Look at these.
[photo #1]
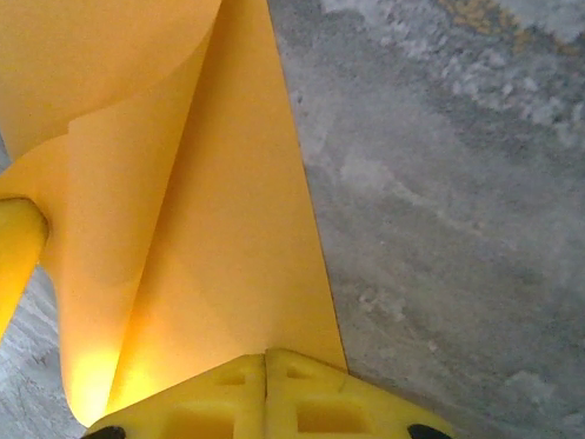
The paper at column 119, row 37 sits 88 mm from the camera.
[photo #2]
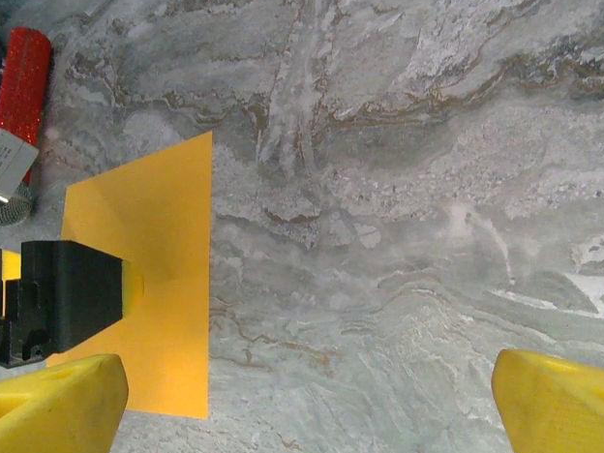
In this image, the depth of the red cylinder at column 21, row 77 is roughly 415 mm.
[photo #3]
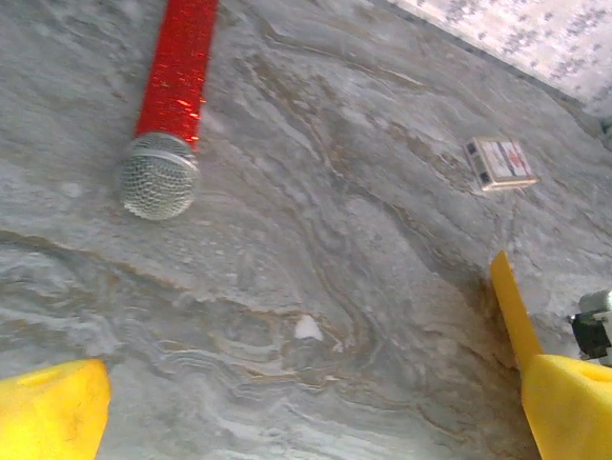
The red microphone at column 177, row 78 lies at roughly 276 mm from the camera.
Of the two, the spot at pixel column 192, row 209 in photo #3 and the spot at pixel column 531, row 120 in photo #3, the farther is the spot at pixel column 531, row 120 in photo #3.
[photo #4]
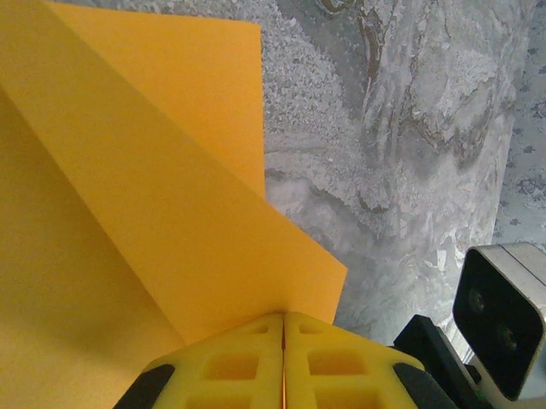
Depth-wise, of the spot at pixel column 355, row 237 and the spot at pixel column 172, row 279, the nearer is the spot at pixel column 172, row 279.
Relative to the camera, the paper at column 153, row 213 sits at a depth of 79 mm.
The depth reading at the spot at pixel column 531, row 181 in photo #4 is 513 mm.
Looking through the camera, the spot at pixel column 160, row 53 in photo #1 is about 83 mm away.
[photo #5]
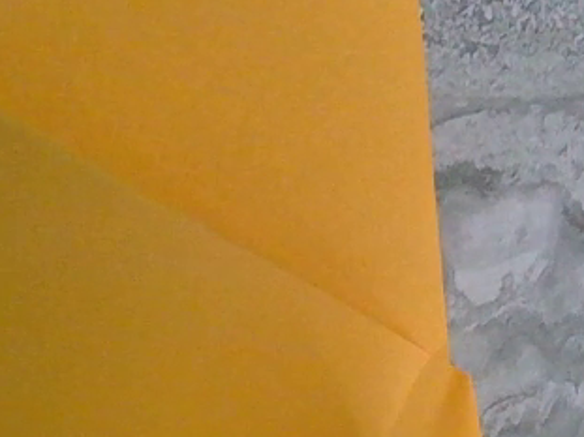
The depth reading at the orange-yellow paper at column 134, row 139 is 65 mm.
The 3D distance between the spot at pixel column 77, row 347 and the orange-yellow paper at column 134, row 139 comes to 18 mm.
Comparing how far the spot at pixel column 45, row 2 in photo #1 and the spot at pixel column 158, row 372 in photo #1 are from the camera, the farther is the spot at pixel column 158, row 372 in photo #1.
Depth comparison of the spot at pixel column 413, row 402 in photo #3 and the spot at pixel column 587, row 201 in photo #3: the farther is the spot at pixel column 587, row 201 in photo #3.
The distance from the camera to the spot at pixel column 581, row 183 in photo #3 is 584 mm.
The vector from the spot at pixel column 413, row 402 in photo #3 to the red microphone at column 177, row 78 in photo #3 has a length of 290 mm.
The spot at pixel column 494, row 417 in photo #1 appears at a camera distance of 71 mm.
